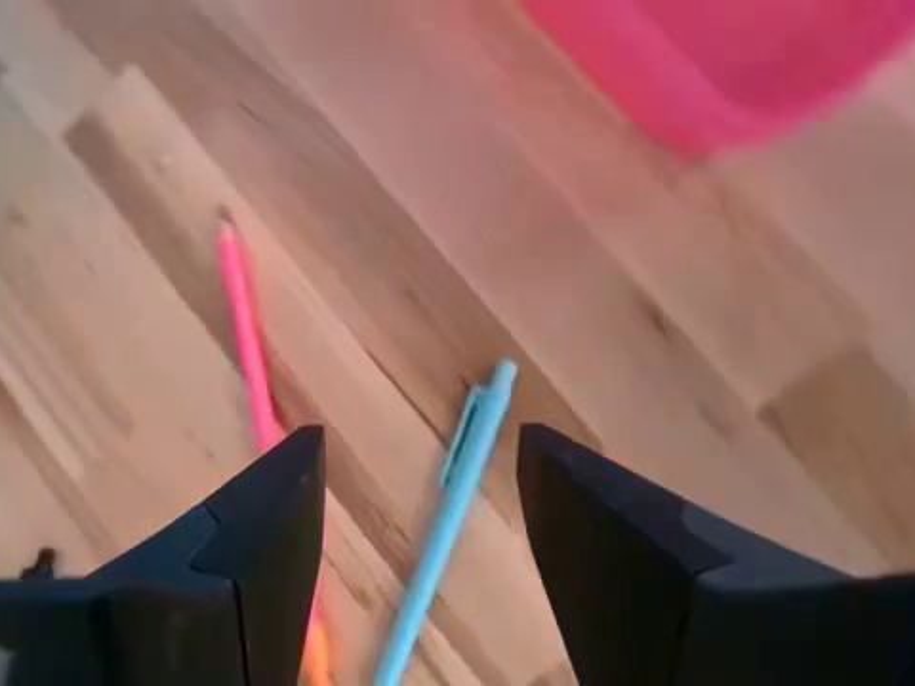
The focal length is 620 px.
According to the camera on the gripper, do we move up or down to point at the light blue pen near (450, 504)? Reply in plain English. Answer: In the camera picture, the vertical way to aim at the light blue pen near (450, 504) is down.
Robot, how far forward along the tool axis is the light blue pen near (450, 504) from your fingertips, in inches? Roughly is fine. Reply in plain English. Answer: The light blue pen near (450, 504) lies ahead of the gripper tips, along the gripper axis, by 4 inches.
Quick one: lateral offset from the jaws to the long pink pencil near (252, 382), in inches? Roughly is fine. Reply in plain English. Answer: The horizontal offset in the image from the tool tip to the long pink pencil near (252, 382) is 2 inches left.
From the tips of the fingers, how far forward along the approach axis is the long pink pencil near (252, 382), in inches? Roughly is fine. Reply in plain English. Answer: Along where the gripper points, the separation between its tips and the long pink pencil near (252, 382) is 5 inches.
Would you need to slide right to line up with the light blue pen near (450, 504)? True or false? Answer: True
